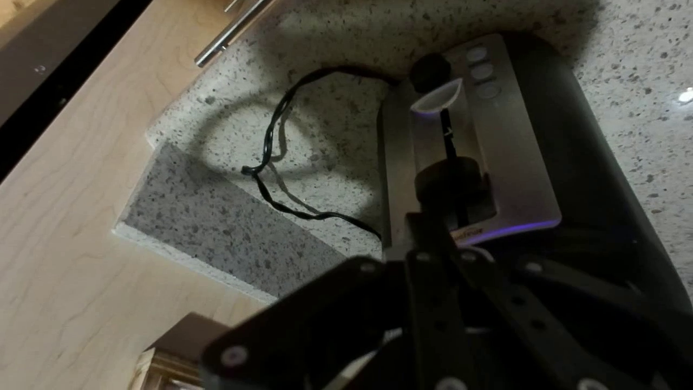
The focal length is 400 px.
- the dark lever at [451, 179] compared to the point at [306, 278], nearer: dark lever at [451, 179]
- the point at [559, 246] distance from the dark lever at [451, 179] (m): 0.059
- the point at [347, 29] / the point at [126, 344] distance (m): 0.296
